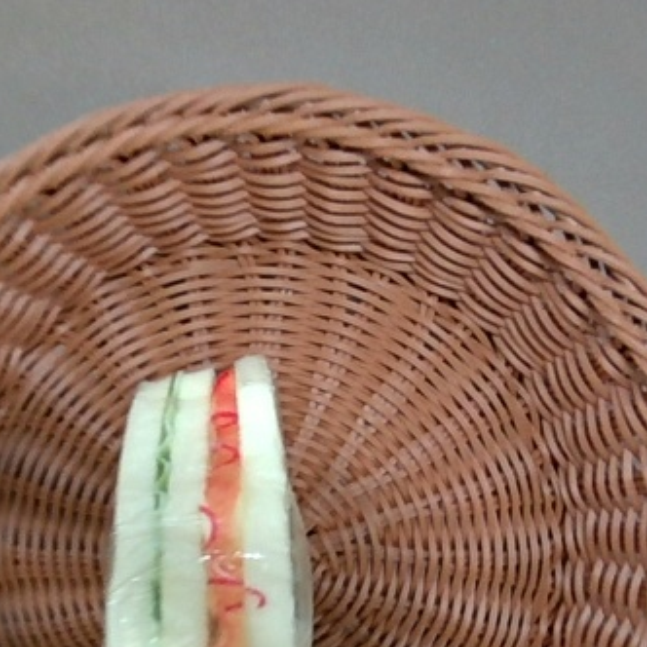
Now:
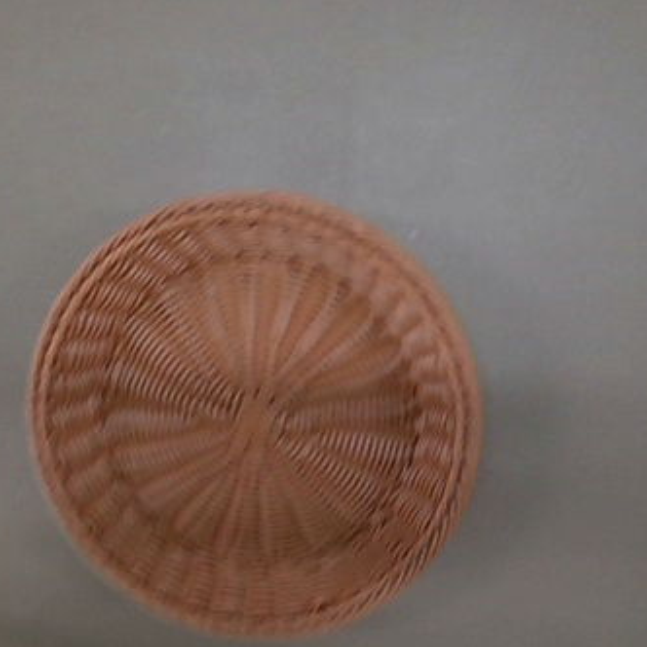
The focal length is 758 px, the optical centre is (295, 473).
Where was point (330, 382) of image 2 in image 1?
[421, 539]
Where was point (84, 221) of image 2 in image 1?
[102, 81]
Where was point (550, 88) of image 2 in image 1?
out of view
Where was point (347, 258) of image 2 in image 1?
[568, 335]
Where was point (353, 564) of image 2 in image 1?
out of view
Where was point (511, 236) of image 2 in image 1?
out of view
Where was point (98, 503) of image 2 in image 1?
out of view
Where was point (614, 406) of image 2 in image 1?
out of view
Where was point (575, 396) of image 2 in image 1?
out of view
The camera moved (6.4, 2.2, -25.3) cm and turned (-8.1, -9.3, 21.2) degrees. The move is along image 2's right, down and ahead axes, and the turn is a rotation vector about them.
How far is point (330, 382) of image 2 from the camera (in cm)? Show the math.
Same point in image 1: (421, 539)
Lens distortion: small
With the camera's turn undone = (421, 539) rotated by (8.1, 9.3, -21.2) degrees = (546, 359)
Shift in x = 546 − 330 = 216 px
Pixels from centre = 546 − 295 = 251 px
Depth = (focal length × move right − pixels from centre × move ahead) / shift = (758 × 6.4 − 251 × (-25.3)) / 216 = (4851.2 − (-6350.3)) / 216 = 11201.5 / 216 = 51.9 cm
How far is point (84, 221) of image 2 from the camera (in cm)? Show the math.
Same point in image 1: (102, 81)
Lens distortion: small
With the camera's turn undone = (102, 81) rotated by (8.1, 9.3, -21.2) degrees = (65, 38)
Shift in y = 38 − 221 = -183 px
Pixels from centre = 38 − 473 = -435 px
Depth = (focal length × move down − pixels from centre × move ahead) / shift = (758 × 2.2 − (-435) × (-25.3)) / (-183) = (1667.6 − 11005.5) / (-183) = -9337.9 / (-183) = 51.0 cm
